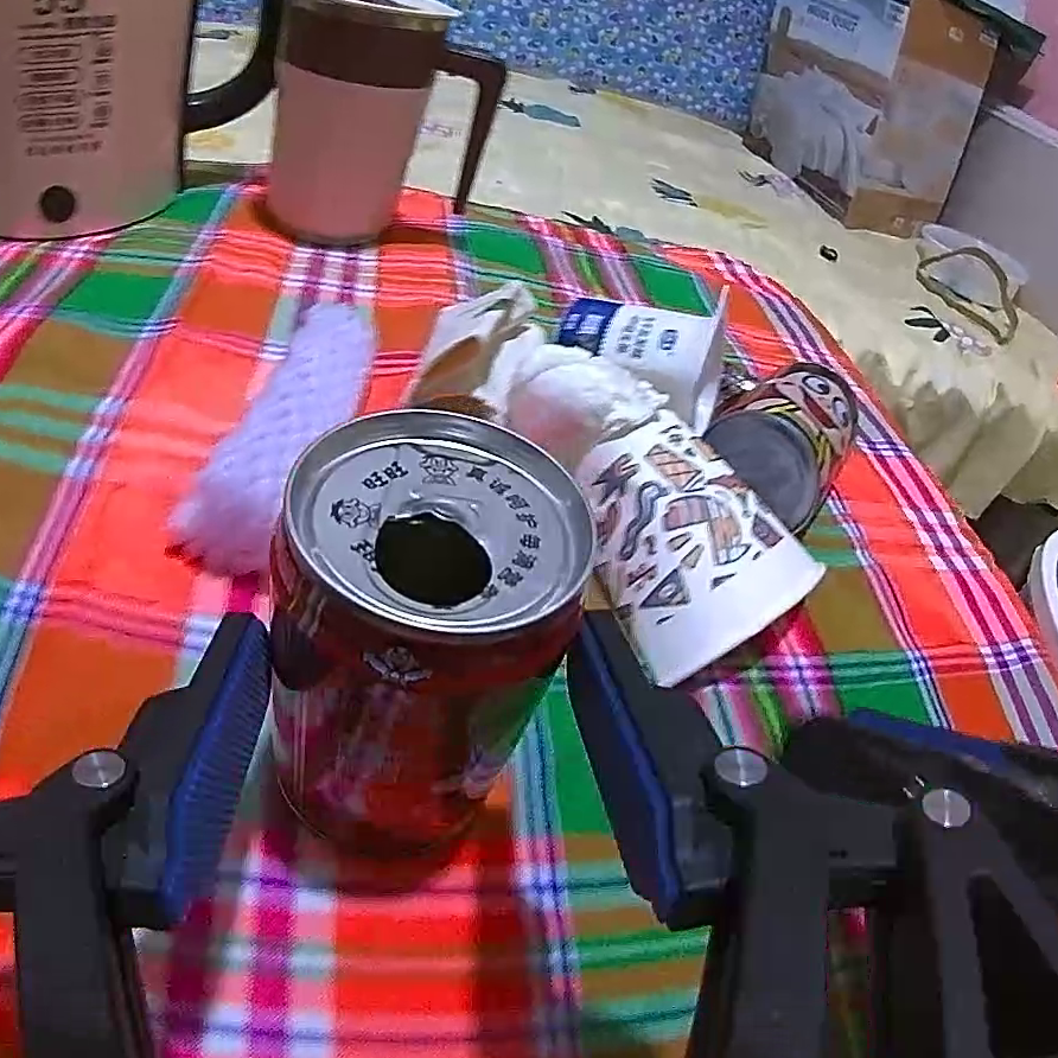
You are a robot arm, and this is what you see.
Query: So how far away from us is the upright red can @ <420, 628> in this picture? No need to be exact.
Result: 9 centimeters.
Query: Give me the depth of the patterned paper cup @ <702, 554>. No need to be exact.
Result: 20 centimeters.
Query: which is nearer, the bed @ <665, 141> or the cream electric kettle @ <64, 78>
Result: The cream electric kettle.
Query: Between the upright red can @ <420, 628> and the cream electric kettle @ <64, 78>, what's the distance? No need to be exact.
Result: 33 centimeters.
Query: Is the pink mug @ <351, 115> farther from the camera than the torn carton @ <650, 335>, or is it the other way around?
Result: The pink mug.
